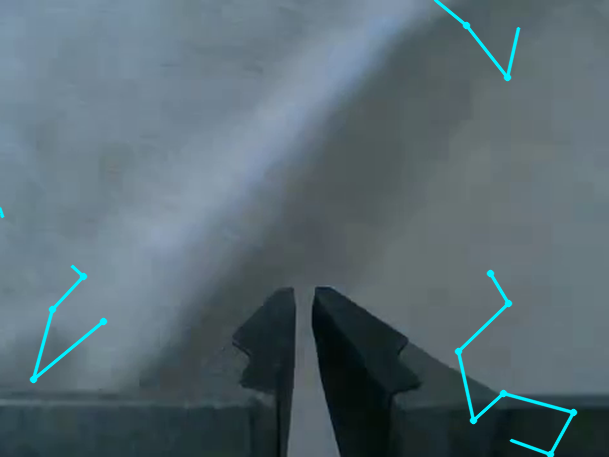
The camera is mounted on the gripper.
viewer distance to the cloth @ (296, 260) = 15 cm
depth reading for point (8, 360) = 13 cm
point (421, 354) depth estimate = 7 cm
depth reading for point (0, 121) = 13 cm
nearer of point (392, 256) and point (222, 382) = Point (222, 382)
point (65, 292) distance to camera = 13 cm
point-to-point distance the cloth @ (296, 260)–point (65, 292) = 8 cm
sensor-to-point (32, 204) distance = 13 cm
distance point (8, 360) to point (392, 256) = 14 cm
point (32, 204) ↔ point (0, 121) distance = 3 cm
